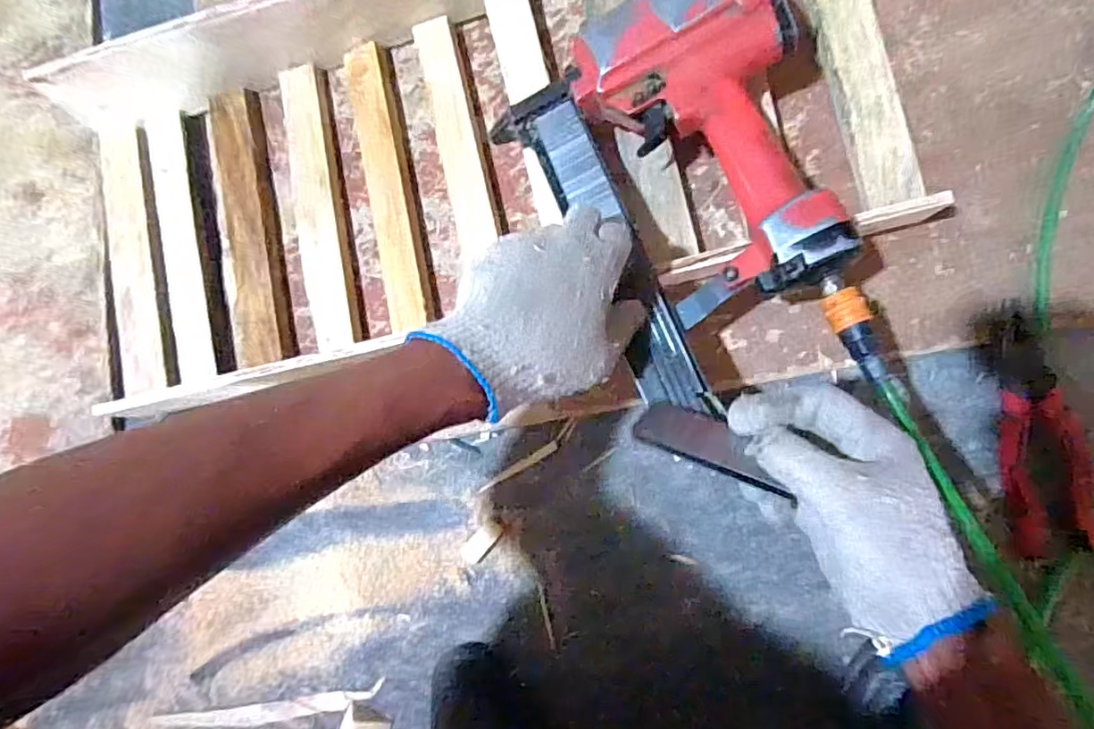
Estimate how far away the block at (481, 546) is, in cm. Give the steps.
Opposite edges: (499, 524), (464, 563)
Actual size ≈ 4.6 cm
Apparent size = √((499 - 464)² + (563 - 524)²) = 52 px
Focal length ≈ 570 px
Distance = focal length · actual size / apparent size = 570 · 4.6 / 52 = 50.4 cm
